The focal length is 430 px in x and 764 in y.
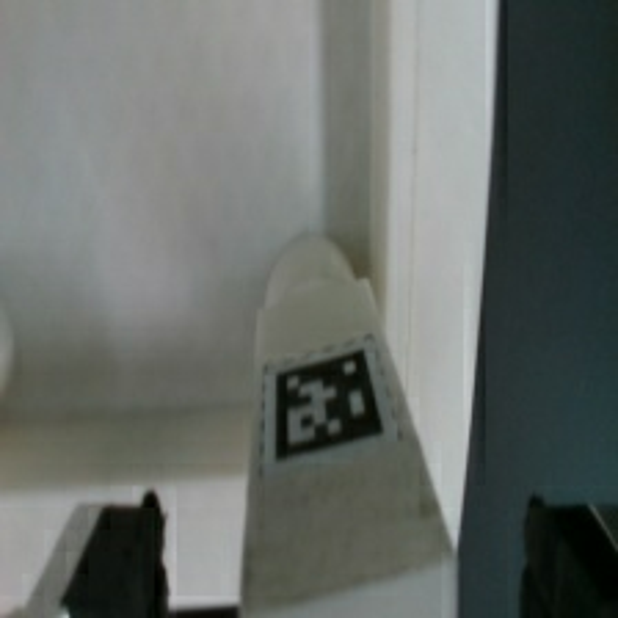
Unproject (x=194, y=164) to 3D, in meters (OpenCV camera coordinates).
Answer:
(-0.038, -0.025, 0.138)

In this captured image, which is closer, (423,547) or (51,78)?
(423,547)

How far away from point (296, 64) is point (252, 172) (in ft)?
0.08

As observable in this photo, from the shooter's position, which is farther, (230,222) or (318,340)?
(230,222)

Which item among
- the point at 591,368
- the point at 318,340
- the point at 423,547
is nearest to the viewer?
the point at 423,547

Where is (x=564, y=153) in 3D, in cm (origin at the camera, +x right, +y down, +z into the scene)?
(8.7, -3.0, 15.2)

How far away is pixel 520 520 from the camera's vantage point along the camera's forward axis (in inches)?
7.12

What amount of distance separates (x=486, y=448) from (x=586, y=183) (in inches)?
2.57

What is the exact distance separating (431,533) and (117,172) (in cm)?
11.3

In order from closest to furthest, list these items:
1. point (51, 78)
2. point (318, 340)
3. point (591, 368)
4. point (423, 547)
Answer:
1. point (423, 547)
2. point (318, 340)
3. point (51, 78)
4. point (591, 368)

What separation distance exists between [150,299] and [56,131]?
0.04 m

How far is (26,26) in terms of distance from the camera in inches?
4.96

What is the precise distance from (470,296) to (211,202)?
0.269ft

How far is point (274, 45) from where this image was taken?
13.3cm

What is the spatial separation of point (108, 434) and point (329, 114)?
0.308ft

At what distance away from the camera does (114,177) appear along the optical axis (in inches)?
5.38

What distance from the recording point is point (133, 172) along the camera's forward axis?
5.38 inches

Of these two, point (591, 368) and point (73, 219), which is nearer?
point (73, 219)

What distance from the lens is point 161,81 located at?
13.2 cm

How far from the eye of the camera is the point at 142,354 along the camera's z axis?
0.15 metres

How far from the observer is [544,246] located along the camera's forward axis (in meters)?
0.16

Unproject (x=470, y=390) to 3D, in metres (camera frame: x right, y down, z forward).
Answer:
(0.048, 0.015, 0.135)

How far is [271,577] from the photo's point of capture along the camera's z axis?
0.07 m
